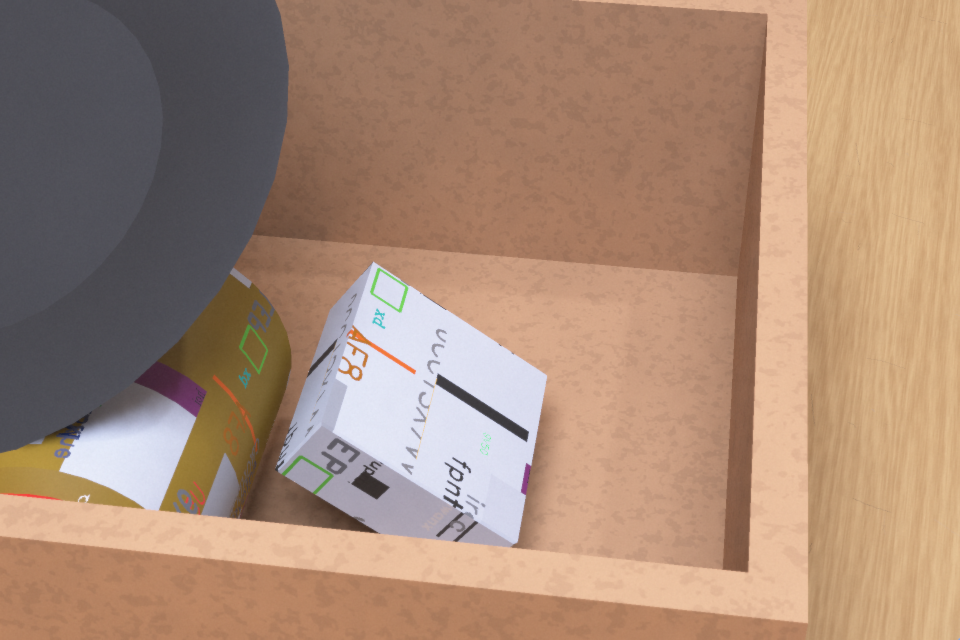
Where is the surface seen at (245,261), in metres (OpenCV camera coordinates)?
(-0.094, -0.023, 0.701)

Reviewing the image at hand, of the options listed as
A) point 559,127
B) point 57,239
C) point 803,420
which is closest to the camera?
point 803,420

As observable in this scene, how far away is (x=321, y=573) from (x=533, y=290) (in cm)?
29.1

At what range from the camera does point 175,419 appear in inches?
20.16

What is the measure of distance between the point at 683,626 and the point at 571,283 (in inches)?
11.75

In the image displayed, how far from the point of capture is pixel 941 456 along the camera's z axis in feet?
2.02

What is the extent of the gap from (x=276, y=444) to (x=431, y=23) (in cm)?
16.4

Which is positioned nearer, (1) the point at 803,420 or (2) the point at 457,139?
(1) the point at 803,420

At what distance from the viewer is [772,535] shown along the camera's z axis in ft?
1.37

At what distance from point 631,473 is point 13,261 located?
22.0cm

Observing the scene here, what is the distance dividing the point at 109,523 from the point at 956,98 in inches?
20.25

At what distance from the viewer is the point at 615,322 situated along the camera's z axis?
2.198 ft

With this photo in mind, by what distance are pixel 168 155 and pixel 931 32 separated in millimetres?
463

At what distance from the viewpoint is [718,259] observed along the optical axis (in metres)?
0.69

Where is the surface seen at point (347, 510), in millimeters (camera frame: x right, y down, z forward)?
(-42, 60, 549)

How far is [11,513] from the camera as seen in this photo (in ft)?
1.39

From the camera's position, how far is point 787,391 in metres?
0.46

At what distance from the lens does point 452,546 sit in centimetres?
41.6

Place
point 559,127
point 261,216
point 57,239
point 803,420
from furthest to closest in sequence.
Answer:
1. point 261,216
2. point 559,127
3. point 57,239
4. point 803,420

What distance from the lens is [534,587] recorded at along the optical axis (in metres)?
0.41

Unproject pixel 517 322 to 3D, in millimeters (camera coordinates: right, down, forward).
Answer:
(14, 1, 670)

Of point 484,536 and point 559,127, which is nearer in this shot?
point 484,536
